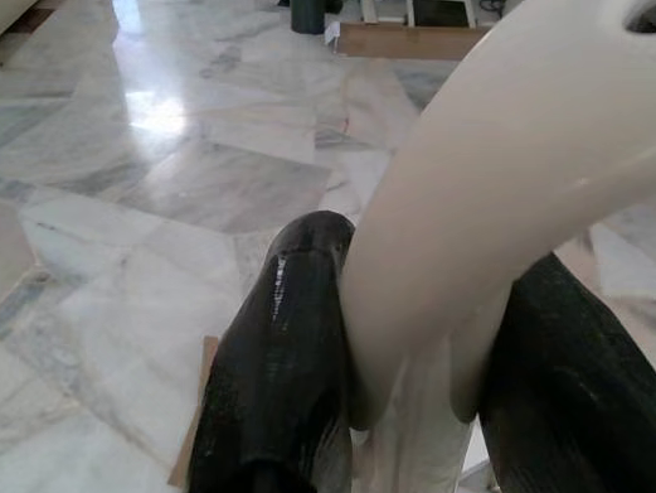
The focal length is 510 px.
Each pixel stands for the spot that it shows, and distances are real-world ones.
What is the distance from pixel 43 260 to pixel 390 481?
44.72 inches

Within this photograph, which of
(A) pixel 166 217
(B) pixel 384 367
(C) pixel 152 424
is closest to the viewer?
(B) pixel 384 367

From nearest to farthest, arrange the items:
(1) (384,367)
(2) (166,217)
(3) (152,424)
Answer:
1. (1) (384,367)
2. (3) (152,424)
3. (2) (166,217)

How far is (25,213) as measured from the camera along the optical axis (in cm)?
115.5

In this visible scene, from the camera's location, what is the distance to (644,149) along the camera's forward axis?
0.241ft

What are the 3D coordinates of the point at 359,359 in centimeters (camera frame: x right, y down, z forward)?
(0.4, 1.5, 6.8)

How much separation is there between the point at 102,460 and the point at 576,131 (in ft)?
2.885

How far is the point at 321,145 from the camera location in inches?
53.95

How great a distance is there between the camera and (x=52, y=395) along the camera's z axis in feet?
2.815

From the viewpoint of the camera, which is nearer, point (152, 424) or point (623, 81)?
point (623, 81)

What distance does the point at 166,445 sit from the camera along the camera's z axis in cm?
80.6

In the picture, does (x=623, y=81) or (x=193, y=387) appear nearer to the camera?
(x=623, y=81)

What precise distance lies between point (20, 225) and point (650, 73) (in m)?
1.279

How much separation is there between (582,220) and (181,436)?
0.841 meters

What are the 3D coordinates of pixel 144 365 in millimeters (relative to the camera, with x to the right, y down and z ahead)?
(-320, 206, 896)

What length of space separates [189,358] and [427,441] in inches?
34.75

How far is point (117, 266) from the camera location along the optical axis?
1.050 meters

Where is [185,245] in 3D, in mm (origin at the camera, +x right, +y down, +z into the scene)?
(-304, -3, 1097)

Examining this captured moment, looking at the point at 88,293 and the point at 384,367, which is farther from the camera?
the point at 88,293

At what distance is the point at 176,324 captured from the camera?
953 millimetres

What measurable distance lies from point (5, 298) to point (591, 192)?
112.9cm

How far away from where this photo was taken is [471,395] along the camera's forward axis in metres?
0.075

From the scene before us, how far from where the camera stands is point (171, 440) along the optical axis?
810 mm
